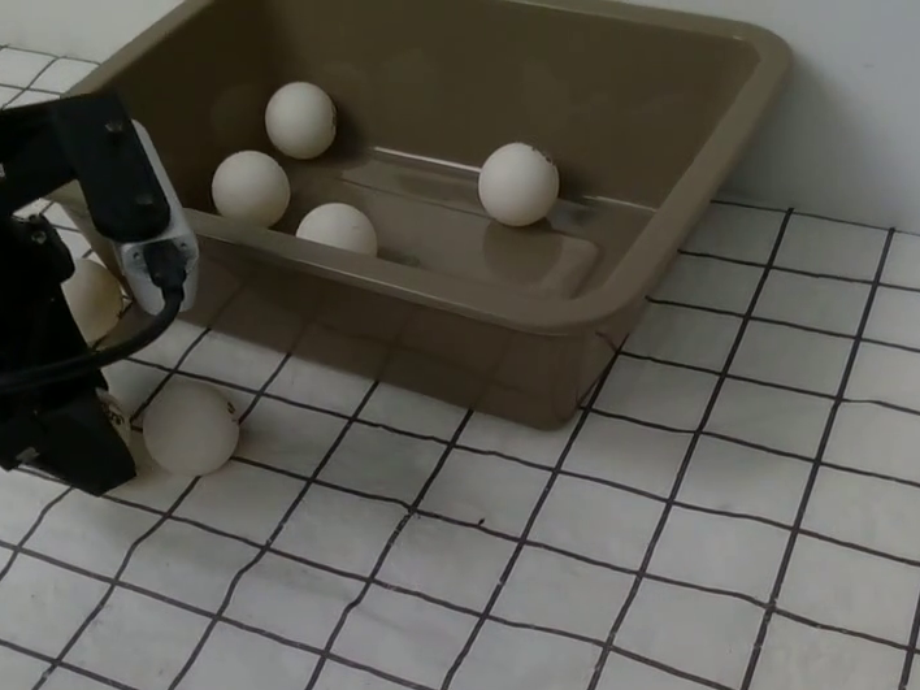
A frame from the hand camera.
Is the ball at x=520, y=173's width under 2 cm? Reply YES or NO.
NO
